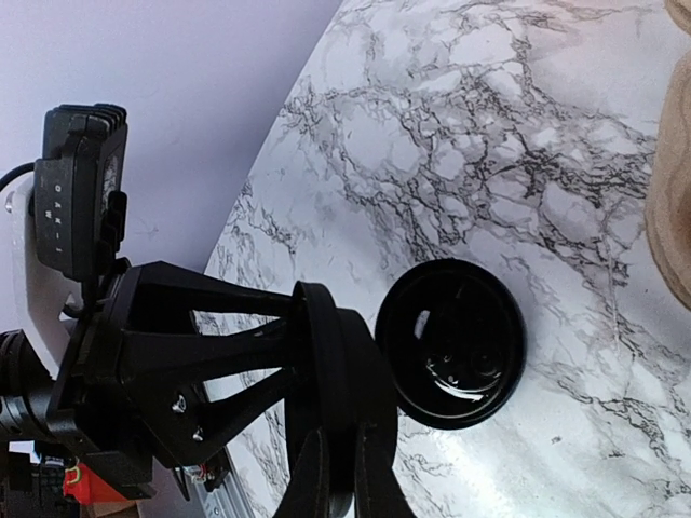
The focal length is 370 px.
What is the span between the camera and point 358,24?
0.364m

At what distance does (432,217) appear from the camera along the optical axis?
0.238 meters

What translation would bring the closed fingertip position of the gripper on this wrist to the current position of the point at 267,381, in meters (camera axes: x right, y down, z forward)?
(-0.030, 0.001, 0.056)

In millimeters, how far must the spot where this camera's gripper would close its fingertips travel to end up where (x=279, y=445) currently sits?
247

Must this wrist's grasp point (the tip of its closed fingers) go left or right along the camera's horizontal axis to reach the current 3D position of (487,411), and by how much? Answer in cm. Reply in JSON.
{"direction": "right", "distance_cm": 7.3}

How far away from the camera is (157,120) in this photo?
0.432 metres

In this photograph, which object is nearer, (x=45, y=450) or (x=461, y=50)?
(x=461, y=50)

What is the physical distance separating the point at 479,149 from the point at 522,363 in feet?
0.437

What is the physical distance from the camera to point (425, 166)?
25.1 cm

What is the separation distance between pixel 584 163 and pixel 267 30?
438mm

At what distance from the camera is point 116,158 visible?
102mm

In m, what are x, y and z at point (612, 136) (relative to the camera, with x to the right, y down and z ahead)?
(0.146, -0.063, 0.152)

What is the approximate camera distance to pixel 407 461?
20.5 cm

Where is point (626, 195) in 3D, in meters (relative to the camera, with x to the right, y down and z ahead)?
(0.143, -0.030, 0.144)

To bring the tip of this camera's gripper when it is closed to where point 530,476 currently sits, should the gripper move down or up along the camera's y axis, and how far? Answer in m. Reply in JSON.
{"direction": "down", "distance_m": 0.059}

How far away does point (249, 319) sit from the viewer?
1.276 feet

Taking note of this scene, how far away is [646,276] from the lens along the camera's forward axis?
0.130 metres

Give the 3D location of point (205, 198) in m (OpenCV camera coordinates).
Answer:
(-0.190, -0.084, 0.515)

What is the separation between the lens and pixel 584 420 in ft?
0.449

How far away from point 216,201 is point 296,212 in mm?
213

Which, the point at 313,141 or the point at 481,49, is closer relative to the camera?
the point at 481,49

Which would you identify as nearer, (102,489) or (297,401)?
(297,401)

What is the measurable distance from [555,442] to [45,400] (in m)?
0.230

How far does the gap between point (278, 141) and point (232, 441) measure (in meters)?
0.353

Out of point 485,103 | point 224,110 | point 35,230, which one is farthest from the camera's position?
point 224,110

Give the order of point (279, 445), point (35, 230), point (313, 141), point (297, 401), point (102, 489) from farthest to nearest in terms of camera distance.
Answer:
point (102, 489)
point (313, 141)
point (279, 445)
point (297, 401)
point (35, 230)

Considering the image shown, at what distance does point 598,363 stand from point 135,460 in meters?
0.200
